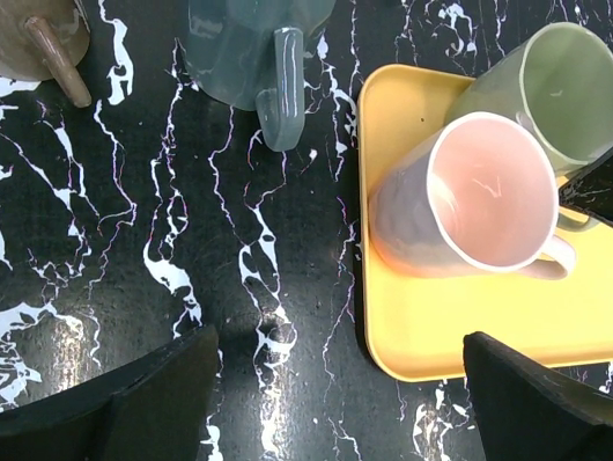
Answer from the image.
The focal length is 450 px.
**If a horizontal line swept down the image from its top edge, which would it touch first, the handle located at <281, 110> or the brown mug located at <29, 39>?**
the brown mug

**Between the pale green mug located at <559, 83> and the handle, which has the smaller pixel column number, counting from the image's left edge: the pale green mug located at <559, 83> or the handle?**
the handle

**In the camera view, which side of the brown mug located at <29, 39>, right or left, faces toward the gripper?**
right

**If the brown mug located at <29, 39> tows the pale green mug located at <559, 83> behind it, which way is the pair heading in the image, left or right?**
left

